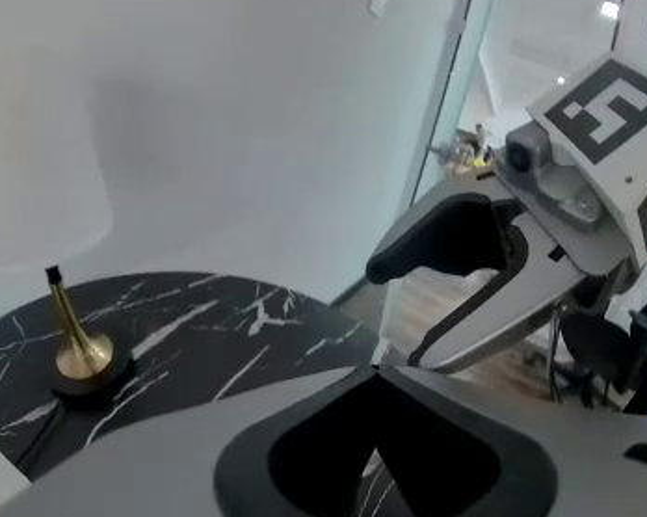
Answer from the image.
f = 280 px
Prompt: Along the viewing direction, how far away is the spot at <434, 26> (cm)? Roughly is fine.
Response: around 96 cm

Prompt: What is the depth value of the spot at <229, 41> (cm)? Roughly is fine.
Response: around 47 cm

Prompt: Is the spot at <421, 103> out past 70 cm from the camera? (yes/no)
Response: yes

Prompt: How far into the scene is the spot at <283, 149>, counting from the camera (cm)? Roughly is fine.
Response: around 73 cm

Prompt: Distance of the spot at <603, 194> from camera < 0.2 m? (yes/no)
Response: yes

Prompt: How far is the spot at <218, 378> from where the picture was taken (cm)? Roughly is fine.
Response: around 40 cm

